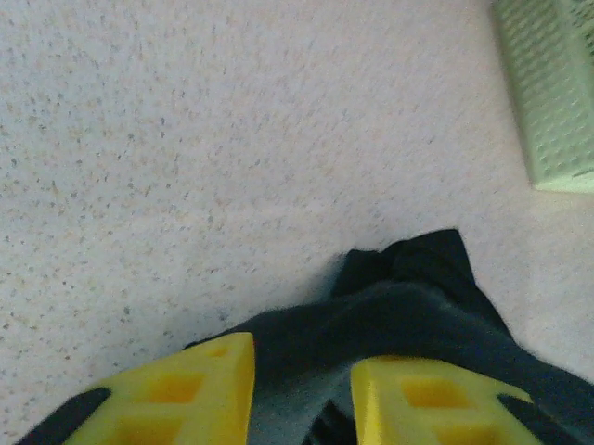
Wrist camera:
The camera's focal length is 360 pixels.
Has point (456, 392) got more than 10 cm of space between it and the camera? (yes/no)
No

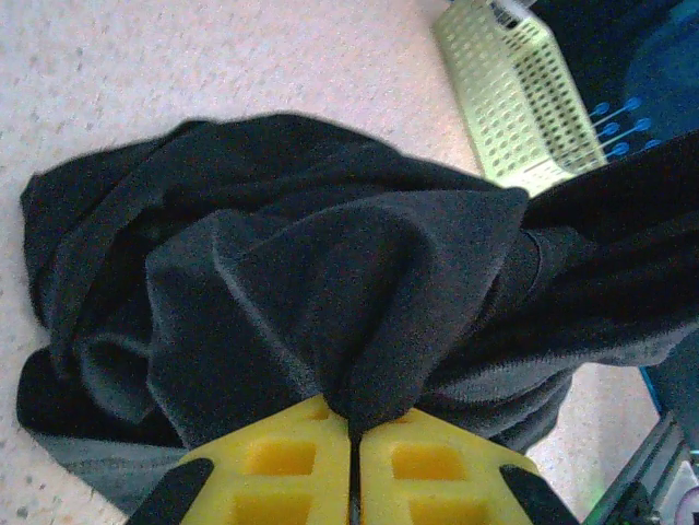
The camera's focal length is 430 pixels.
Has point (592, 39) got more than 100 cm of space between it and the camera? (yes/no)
No

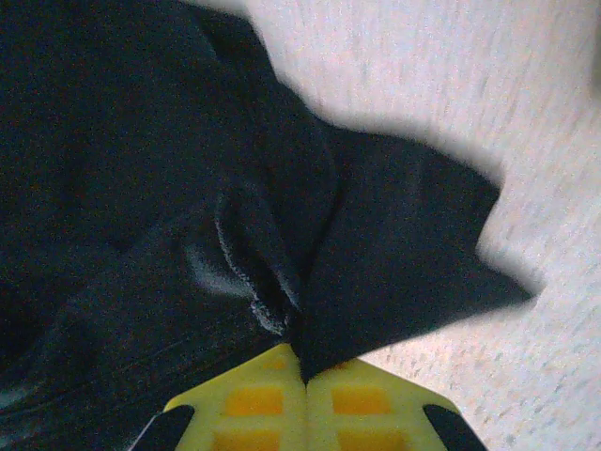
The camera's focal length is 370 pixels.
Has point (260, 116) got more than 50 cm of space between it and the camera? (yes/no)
No

